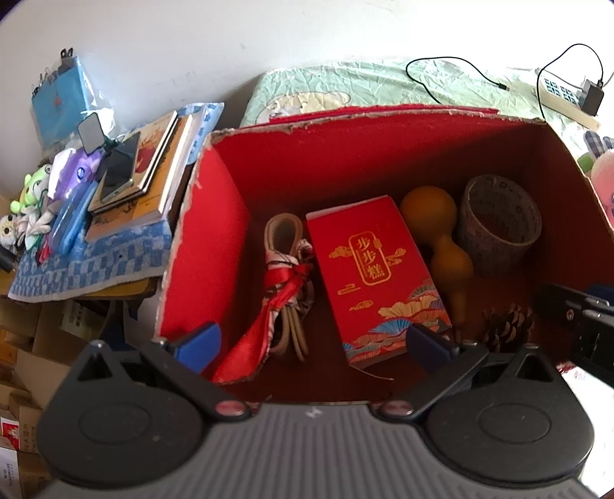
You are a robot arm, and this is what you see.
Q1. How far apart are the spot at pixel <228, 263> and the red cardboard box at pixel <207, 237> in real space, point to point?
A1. 0.042 m

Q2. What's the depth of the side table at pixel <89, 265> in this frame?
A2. 0.354 m

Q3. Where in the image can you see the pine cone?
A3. <506, 326>

